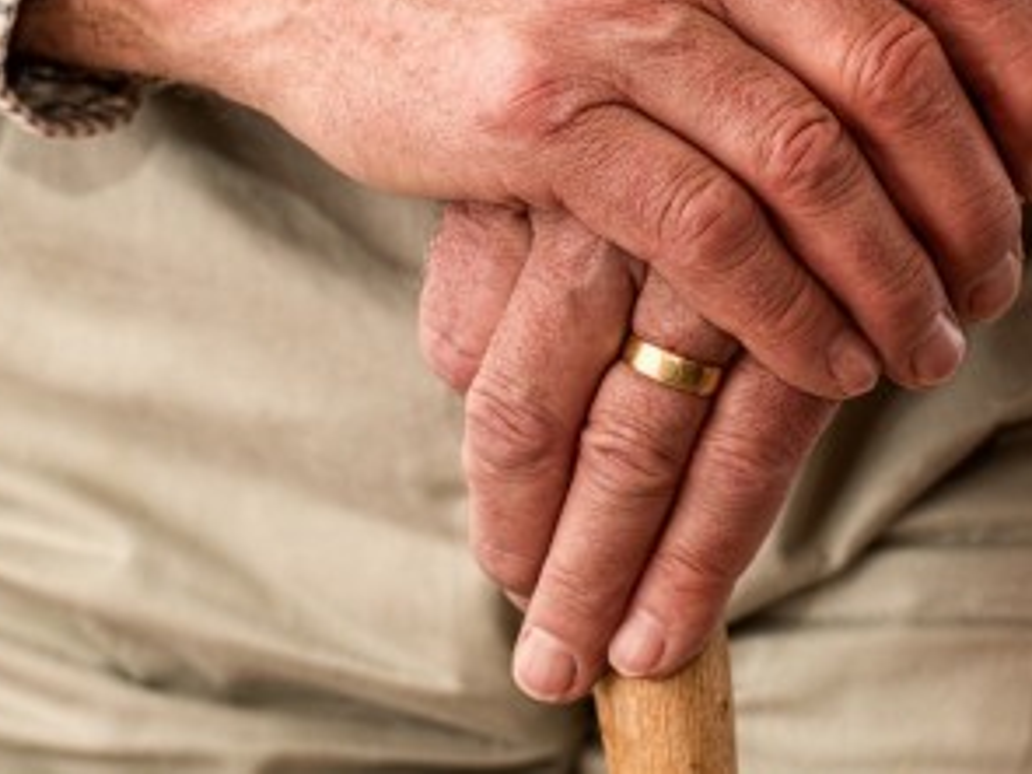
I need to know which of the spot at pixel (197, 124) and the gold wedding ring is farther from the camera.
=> spot at pixel (197, 124)
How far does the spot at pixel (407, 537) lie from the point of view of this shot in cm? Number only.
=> 95.5
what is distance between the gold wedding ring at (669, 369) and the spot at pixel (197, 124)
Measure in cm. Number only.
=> 18.8
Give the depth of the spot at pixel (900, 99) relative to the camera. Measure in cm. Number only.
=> 80.5
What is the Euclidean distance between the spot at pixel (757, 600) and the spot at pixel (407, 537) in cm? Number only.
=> 8.6
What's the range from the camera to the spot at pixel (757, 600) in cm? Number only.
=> 94.6
